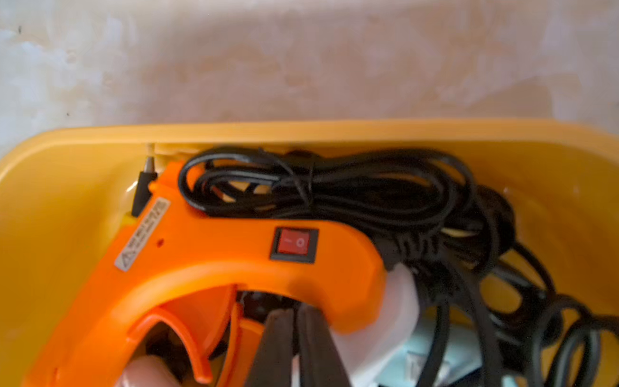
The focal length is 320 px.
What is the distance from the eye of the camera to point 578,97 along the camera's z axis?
148 millimetres

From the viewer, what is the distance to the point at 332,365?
0.240 ft

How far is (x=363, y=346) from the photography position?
9.8 cm

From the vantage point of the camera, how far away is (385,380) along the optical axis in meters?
0.116

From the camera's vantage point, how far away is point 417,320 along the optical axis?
0.358 feet

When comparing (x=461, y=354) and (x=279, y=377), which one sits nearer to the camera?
(x=279, y=377)

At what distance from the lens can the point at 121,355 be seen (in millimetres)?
114

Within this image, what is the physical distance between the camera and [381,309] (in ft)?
0.338

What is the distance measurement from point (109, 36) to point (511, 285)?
229mm

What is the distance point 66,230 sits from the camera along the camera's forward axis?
0.154 meters

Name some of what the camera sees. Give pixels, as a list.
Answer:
- yellow box (278, 131)
- tangled cord (375, 190)

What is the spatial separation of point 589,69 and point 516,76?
0.098ft

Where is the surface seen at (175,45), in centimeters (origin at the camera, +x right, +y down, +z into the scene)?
(-7.6, -7.8, 16.7)

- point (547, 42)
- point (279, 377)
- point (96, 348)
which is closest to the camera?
point (279, 377)

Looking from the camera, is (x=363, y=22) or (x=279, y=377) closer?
(x=279, y=377)

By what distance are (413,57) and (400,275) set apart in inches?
3.93

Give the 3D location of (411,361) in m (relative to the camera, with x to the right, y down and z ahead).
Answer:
(0.033, 0.051, 0.116)

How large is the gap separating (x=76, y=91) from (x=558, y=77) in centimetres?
25.6
